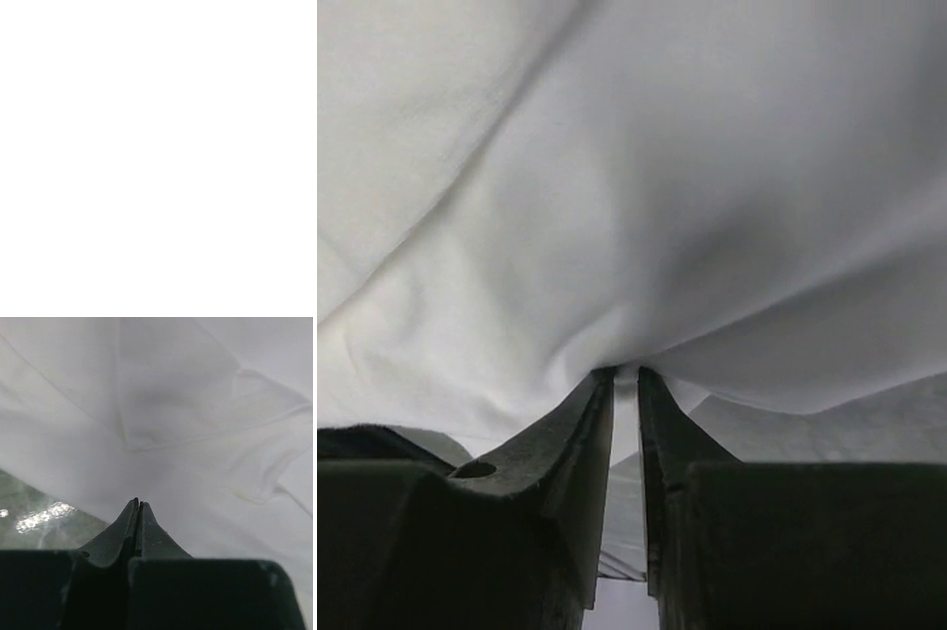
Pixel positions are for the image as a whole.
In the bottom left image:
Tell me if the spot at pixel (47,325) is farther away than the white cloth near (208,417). No
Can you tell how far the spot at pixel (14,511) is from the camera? 183 mm, roughly.
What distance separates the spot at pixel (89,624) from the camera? Its depth is about 46 mm.
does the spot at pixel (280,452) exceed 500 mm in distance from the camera No
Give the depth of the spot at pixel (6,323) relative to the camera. Close to 147 mm.
